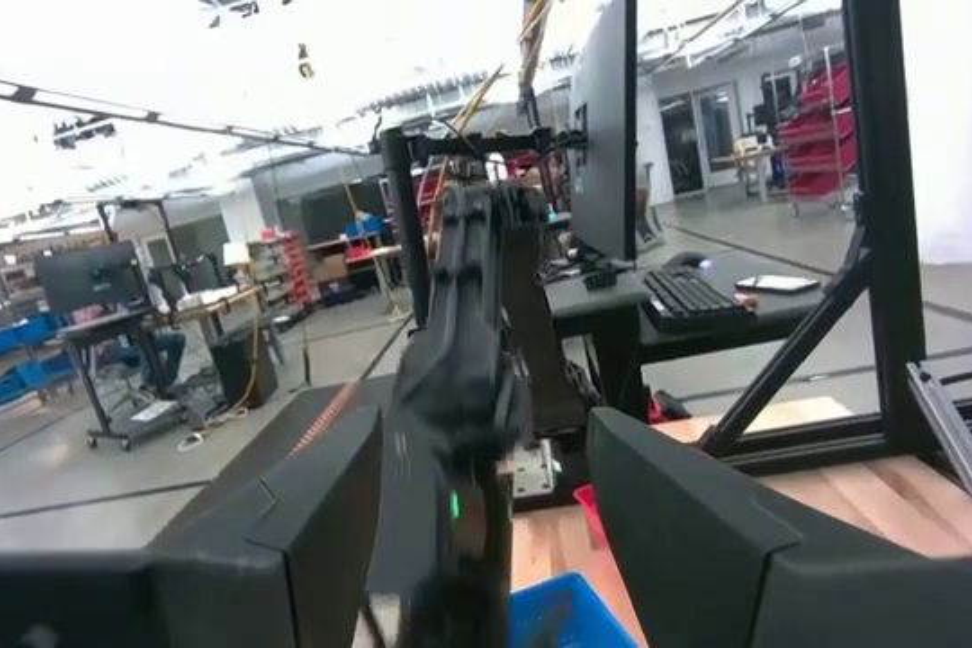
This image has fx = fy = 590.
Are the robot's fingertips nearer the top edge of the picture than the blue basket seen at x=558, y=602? yes
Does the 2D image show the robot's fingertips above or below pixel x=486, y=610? above
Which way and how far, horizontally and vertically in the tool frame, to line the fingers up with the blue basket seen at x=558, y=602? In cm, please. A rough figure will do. right by 9 cm / down by 31 cm
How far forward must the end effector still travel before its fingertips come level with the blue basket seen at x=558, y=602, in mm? about 273 mm
